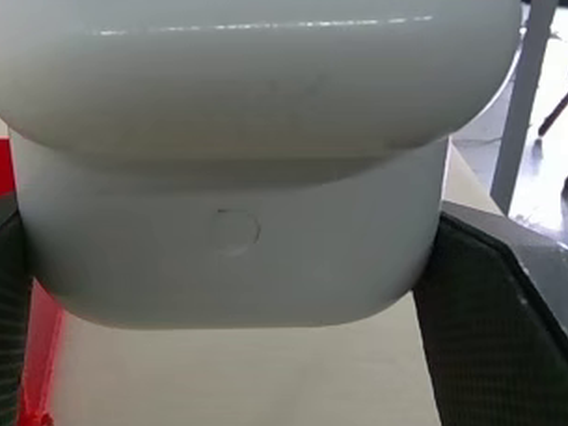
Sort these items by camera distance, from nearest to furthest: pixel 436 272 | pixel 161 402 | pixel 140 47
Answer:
pixel 140 47 → pixel 436 272 → pixel 161 402

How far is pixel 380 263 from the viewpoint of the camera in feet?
0.289

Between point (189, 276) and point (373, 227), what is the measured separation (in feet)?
0.072

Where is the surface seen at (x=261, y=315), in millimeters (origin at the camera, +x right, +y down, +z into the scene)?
(-3, 12, 90)

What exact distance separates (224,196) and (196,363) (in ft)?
0.652

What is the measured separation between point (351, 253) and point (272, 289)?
1.0 centimetres

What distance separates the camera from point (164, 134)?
72mm

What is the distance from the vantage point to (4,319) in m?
0.078

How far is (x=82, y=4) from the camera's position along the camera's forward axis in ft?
0.224

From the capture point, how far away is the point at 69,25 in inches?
2.66

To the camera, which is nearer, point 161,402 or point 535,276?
point 535,276

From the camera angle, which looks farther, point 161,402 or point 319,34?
point 161,402

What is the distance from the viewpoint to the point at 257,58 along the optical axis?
69mm

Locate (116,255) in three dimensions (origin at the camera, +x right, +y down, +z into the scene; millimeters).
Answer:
(-20, 5, 85)

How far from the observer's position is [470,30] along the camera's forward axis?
7.2 cm

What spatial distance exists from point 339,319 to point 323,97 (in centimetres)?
3.1

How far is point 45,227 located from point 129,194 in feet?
0.039

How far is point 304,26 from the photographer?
0.069 metres

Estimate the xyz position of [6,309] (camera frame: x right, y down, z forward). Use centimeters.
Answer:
(-3.1, 1.1, 7.9)

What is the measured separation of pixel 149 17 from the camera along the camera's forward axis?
6.8cm

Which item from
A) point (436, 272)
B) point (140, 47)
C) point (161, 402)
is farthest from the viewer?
point (161, 402)
